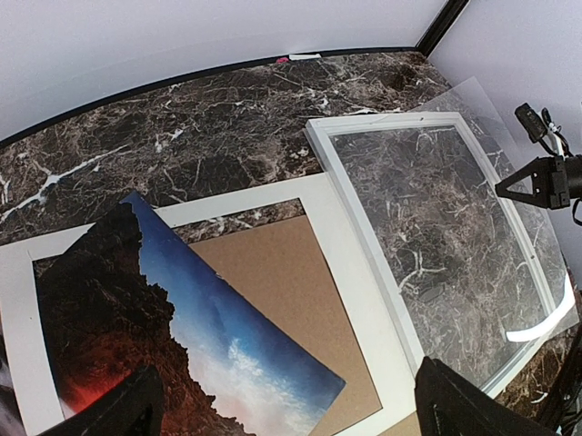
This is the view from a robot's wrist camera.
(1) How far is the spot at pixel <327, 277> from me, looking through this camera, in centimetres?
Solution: about 32.4 cm
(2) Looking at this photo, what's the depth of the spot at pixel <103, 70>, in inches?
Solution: about 13.1 in
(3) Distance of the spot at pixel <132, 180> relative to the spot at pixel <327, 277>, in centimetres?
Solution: about 23.8 cm
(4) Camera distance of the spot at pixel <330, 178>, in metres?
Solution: about 0.377 m
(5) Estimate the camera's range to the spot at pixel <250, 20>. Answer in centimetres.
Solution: about 39.0 cm
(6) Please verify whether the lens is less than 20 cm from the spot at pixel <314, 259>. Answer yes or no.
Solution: no
